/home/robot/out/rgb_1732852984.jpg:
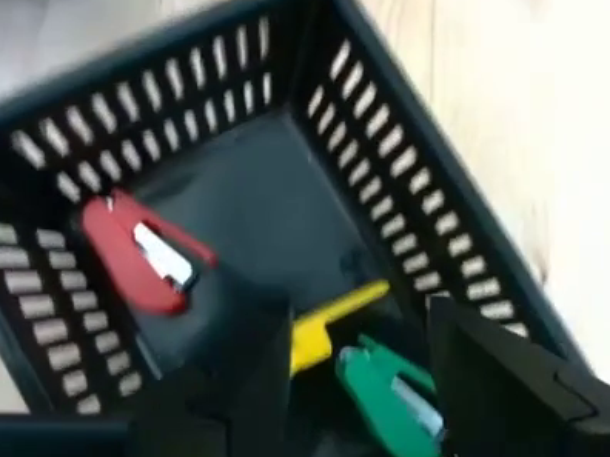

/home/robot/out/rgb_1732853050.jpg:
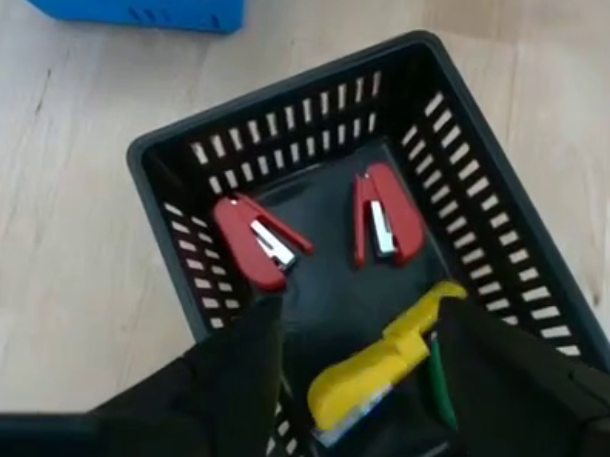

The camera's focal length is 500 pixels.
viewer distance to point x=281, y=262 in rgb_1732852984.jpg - 17 cm.
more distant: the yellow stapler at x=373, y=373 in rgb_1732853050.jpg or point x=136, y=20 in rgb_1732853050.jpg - Point x=136, y=20 in rgb_1732853050.jpg.
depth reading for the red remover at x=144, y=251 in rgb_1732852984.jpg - 15 cm.
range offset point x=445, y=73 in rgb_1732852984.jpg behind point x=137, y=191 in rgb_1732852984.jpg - 3 cm.
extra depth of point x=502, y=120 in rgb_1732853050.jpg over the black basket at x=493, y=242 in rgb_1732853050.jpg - 5 cm.
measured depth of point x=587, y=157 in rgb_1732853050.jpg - 23 cm.
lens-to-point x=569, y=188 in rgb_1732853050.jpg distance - 22 cm.
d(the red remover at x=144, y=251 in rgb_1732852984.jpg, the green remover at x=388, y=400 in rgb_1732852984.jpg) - 9 cm.
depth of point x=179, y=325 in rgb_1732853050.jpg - 20 cm.
